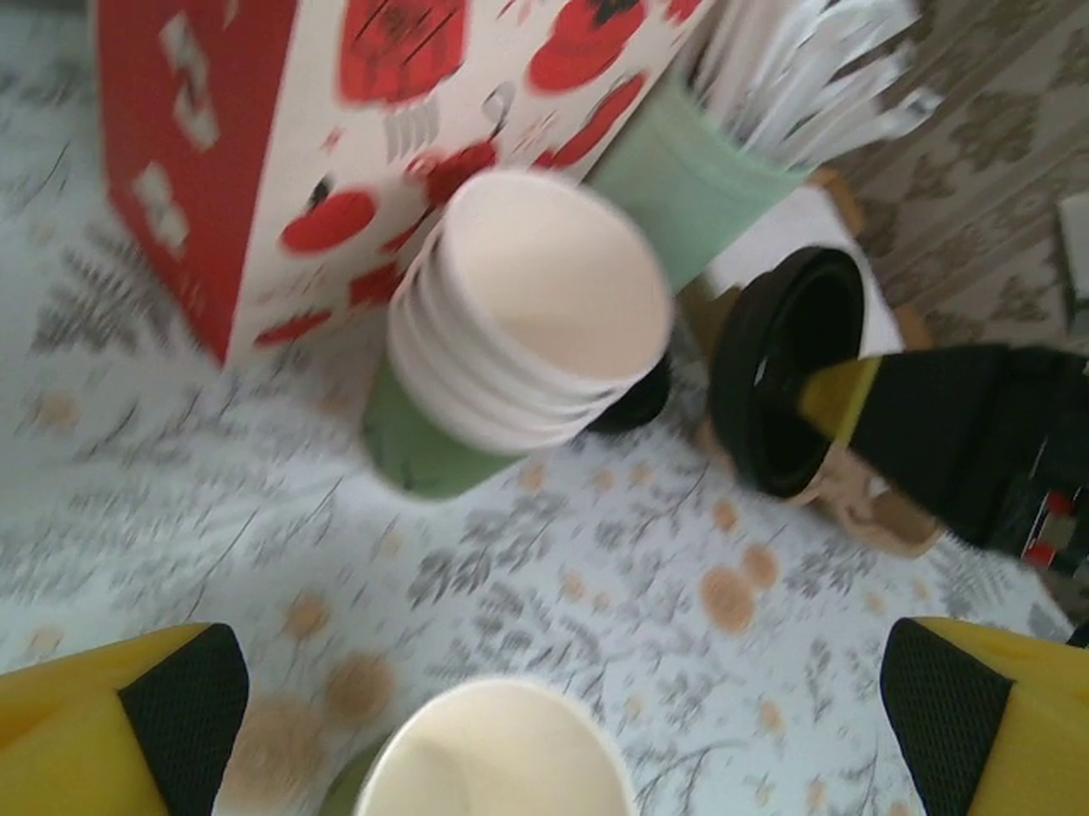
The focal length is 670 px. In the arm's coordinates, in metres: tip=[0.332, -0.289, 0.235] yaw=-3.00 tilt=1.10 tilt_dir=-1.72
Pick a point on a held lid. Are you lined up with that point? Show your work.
Held lid: at (786, 374)
Going straight down, the gripper lands at: (291, 765)
Offset right in the picture ≈ 0.144 m
Offset up in the picture ≈ 0.135 m
Picture right, in the arm's axes = (cos(yaw), sin(yaw)) = (cos(-3.00), sin(-3.00)) = (-0.990, -0.141)
Picture up, in the arm's axes = (-sin(yaw), cos(yaw)) = (0.141, -0.990)
Move = offset right × picture right + offset up × picture up = 0.144 × (-0.990, -0.141) + 0.135 × (0.141, -0.990) = (-0.124, -0.154) m
Target = tip + move = (0.332, -0.289) + (-0.124, -0.154) = (0.208, -0.443) m
Length of the move = √((-0.124)² + (-0.154)²) = 0.198 m
Lined up (within 0.02 m)? 0.198 ≥ 0.02, so no
